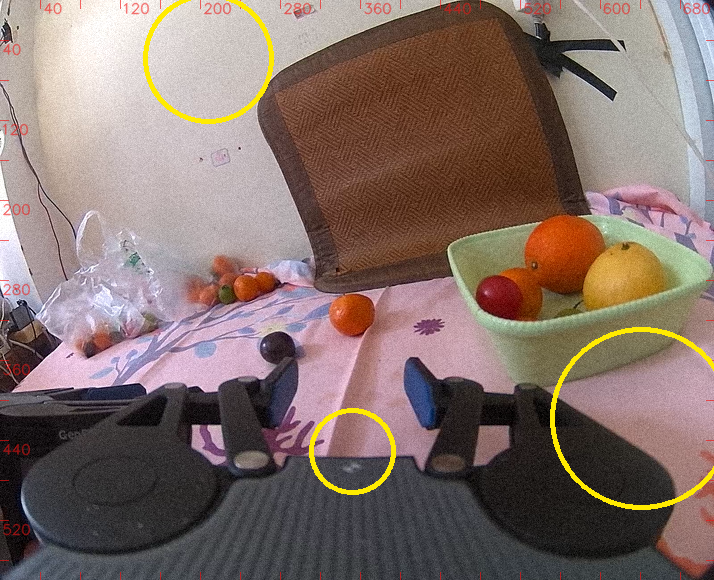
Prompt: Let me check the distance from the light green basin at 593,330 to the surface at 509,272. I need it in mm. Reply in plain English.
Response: 83 mm

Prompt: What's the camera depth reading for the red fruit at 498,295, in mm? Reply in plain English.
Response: The camera is 181 mm from the red fruit at 498,295.

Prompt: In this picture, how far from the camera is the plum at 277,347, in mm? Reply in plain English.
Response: 262 mm, roughly.

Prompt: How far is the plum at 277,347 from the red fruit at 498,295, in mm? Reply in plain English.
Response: Around 172 mm.

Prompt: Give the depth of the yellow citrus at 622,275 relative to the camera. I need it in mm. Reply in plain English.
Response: Approximately 146 mm.

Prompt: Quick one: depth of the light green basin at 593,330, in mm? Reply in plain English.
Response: It's roughly 129 mm from the lens.

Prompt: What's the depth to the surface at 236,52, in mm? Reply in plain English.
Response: The depth is 393 mm.

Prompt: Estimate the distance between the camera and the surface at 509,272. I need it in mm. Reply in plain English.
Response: Its depth is about 205 mm.

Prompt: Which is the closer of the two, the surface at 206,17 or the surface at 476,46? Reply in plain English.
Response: The surface at 476,46 is the nearer one.

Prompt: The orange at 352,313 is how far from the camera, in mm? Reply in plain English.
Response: I'd estimate 272 mm.

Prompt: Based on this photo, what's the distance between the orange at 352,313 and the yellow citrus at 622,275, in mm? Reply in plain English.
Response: ~203 mm

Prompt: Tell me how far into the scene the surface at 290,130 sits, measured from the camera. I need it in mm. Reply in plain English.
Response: Roughly 421 mm.

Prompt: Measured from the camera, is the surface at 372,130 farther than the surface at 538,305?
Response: Yes

